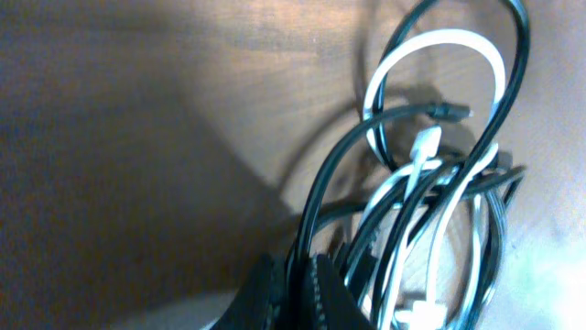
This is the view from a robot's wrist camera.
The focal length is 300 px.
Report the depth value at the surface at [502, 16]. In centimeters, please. 18.8 cm
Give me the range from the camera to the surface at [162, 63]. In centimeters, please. 7.7 cm
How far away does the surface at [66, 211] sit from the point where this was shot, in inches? 2.7 in
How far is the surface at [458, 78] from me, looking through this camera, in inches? 6.3 in
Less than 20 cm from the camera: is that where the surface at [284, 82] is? yep
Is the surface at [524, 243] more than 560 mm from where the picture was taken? nope
